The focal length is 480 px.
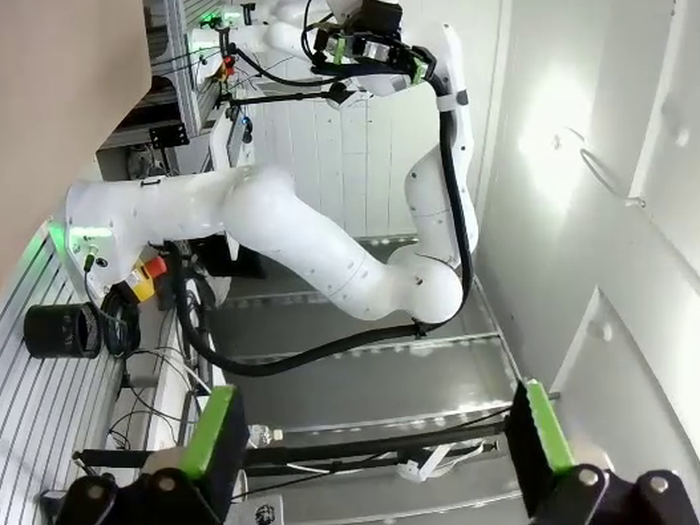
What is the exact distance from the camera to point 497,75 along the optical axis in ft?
10.62

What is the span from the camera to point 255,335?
3.32 m

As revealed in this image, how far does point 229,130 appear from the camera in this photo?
6.661 feet

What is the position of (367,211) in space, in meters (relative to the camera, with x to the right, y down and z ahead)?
(0.142, -0.414, 3.937)

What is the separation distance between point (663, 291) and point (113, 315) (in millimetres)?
2061

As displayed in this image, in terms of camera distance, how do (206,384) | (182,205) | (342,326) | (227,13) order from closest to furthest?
(182,205), (206,384), (227,13), (342,326)

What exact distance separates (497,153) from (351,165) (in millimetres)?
1131

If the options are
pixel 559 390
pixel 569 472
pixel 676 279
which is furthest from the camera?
pixel 559 390

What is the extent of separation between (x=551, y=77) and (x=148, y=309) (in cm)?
256.0

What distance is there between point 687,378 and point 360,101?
8.950ft

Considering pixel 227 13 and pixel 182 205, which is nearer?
pixel 182 205

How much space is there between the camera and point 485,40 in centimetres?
307.5

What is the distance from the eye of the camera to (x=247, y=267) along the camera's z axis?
2393 mm

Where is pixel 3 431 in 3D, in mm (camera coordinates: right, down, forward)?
(-454, 223, 486)

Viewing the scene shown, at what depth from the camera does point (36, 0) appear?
0.38 metres

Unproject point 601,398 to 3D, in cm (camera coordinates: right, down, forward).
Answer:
(137.4, 74.8, 232.3)

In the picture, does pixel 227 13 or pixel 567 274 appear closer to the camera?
pixel 227 13

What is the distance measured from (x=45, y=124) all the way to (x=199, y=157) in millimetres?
1652

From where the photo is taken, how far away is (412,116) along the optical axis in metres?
3.42

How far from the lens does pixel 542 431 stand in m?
0.12

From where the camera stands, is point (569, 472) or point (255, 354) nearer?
point (569, 472)

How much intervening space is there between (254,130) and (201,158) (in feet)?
4.89

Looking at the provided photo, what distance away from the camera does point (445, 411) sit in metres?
2.88
